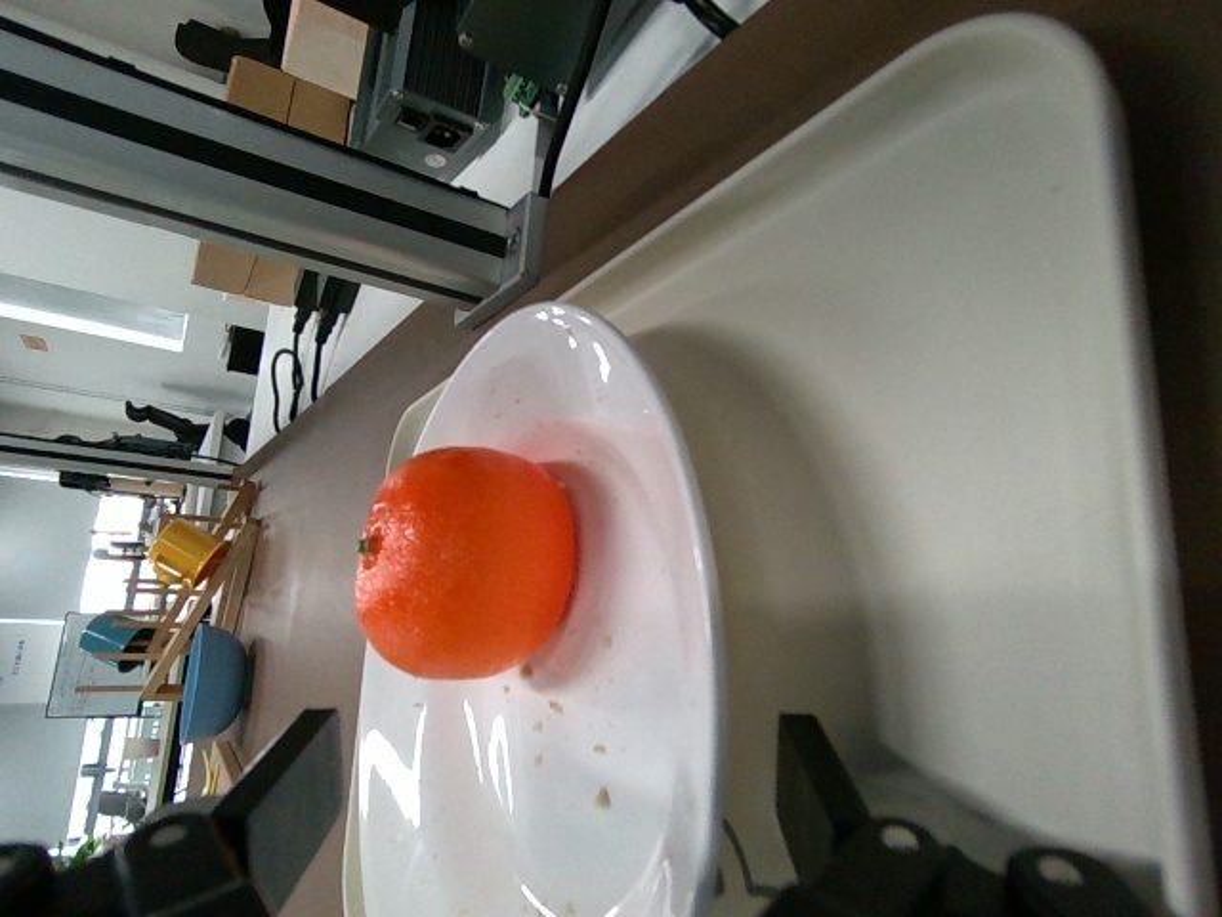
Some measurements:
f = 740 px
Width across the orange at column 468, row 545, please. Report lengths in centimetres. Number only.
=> 6.4
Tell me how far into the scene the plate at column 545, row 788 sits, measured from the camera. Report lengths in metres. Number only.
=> 0.231
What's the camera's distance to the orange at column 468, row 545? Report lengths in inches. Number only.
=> 8.1
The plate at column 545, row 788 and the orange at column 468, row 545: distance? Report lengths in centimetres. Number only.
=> 8.5
